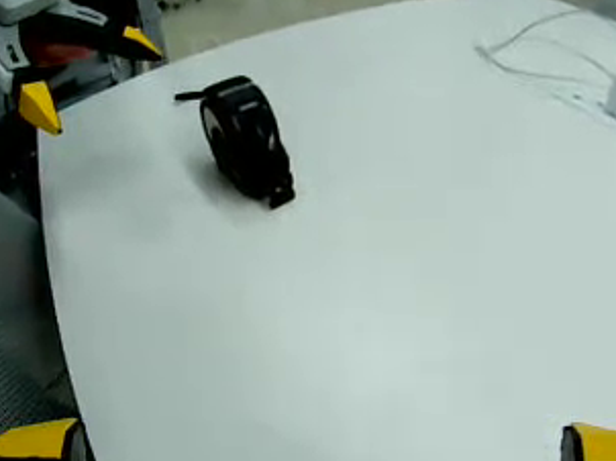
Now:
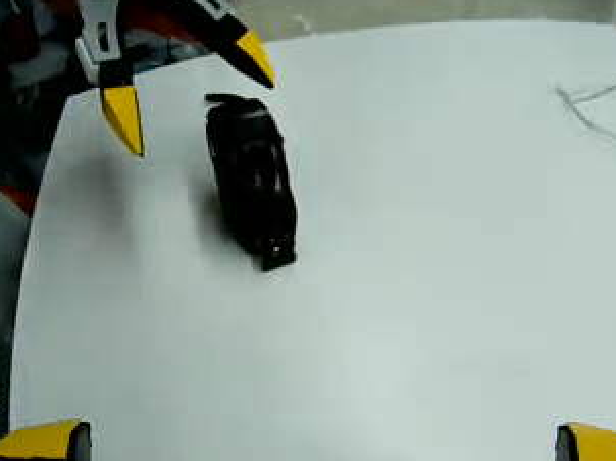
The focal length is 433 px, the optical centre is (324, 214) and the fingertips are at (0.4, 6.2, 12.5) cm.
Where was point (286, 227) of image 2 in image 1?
[283, 174]
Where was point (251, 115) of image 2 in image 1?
[238, 88]
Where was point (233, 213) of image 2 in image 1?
[235, 170]
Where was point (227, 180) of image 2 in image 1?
[227, 144]
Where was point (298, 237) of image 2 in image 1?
[294, 179]
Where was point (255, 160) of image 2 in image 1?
[254, 118]
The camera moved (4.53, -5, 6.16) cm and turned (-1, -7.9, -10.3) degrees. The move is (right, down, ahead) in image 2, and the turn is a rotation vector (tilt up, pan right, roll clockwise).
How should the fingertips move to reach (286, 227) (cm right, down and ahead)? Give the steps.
Same point in image 1: (283, 174)
Lens distortion: small
With the camera's turn undone = (283, 174) rotated by (1, 7.9, 10.3) degrees = (351, 165)
Shift in x = 351 - 286 = 65 px
Pixels from centre = 351 - 324 = 27 px
Depth = (focal length * move right - pixels from centre * move ahead) / shift = (433 * 4.53 - 27 * 6.16) / 65 = (1961.49 - 166.32) / 65 = 1795.17 / 65 = 27.6 cm
Right of the camera = (x - centre x) * depth / focal length = (286 - 324) * 27.6 / 433 = -2.4 cm
Down from the camera = (y - centre y) * depth / focal length = (227 - 214) * 27.6 / 433 = 0.8 cm
Offset = (right, down, depth) - fingertips = (-2.4, 0.8, 27.6) - (0.4, 6.2, 12.5) = (-2.8, -5.4, 15.1) cm
Between the fingers? no
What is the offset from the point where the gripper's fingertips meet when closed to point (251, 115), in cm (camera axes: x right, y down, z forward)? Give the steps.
Same point in image 1: (238, 88)
Lens distortion: small
With the camera's turn undone = (238, 88) rotated by (1, 7.9, 10.3) degrees = (322, 74)
Shift in x = 322 - 251 = 71 px
Pixels from centre = 322 - 324 = -2 px
Depth = (focal length * move right - pixels from centre * move ahead) / shift = (433 * 4.53 - (-2) * 6.16) / 71 = (1961.49 - (-12.32)) / 71 = 1973.81 / 71 = 27.8 cm
Right of the camera: about -4.8 cm
Down from the camera: about -6.5 cm
Offset = (right, down, depth) - fingertips = (-4.8, -6.5, 27.8) - (0.4, 6.2, 12.5) = (-5.2, -12.7, 15.3) cm
Between the fingers? no
